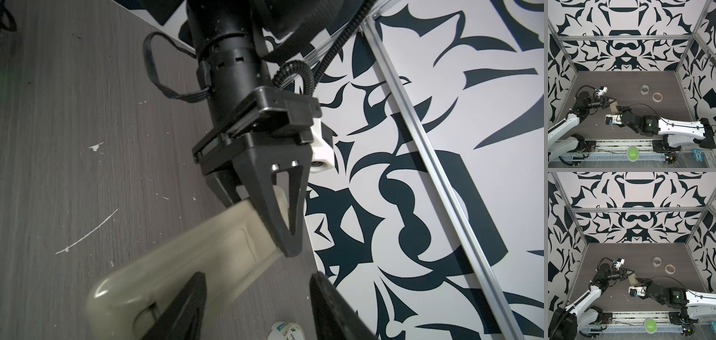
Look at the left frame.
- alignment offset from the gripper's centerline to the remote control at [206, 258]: left 2.8 cm / up 0.1 cm
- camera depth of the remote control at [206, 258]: 10.5 cm
